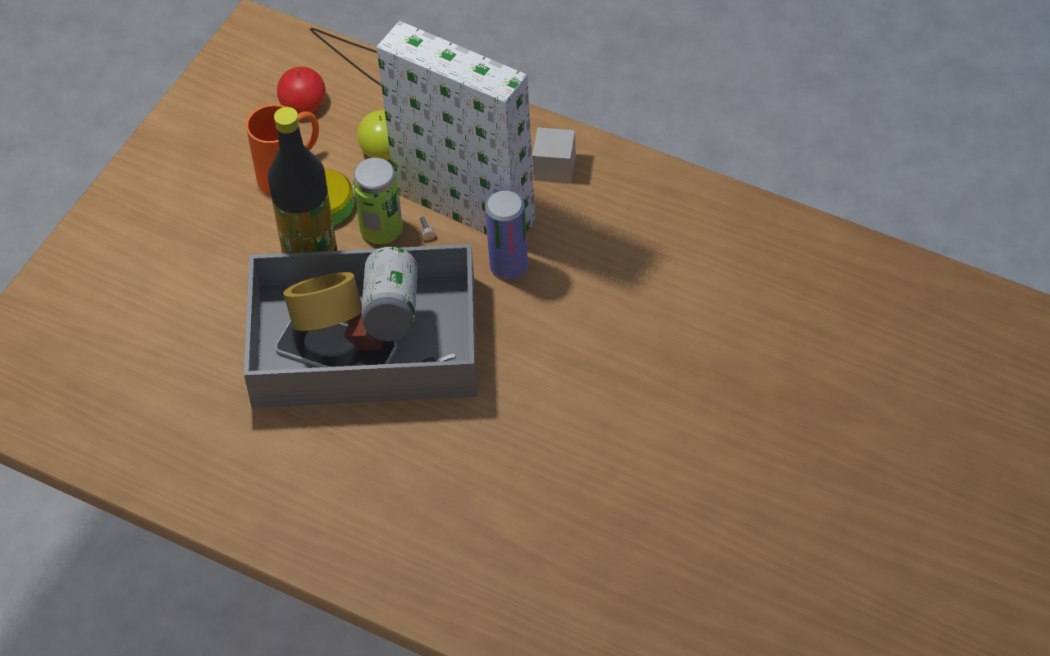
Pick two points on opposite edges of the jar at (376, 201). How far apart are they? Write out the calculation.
Real size ≈ 5.8 cm
Edge pixels: (356, 204), (399, 198)
Apparent size = √((399 − 356)² + (204 − 198)²) = 43 px
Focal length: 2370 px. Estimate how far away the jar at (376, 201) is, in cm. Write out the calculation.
Depth = focal length × real size / apparent size = 2370 × 5.8 / 43 = 319.7 cm
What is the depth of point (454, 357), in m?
3.169
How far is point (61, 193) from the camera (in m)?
4.537
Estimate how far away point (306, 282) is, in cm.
318.5
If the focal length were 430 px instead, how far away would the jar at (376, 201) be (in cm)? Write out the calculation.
Depth = focal length × real size / apparent size = 430 × 5.8 / 43 = 58.0 cm
